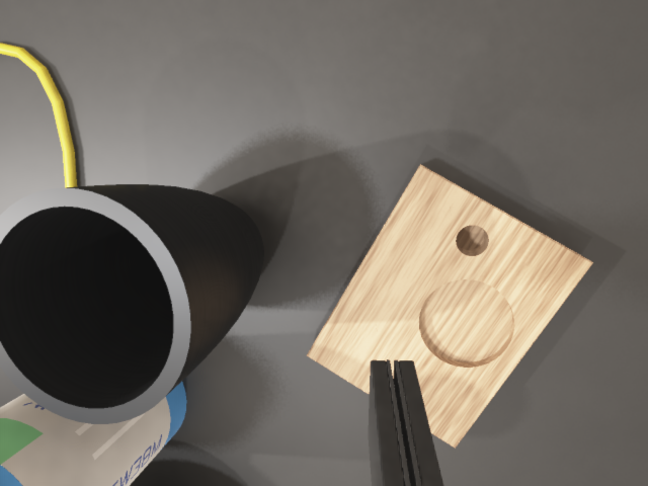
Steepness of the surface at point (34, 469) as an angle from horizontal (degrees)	90
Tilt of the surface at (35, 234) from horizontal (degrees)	90
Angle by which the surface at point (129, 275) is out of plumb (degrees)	9
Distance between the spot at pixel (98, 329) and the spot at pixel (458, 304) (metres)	0.131
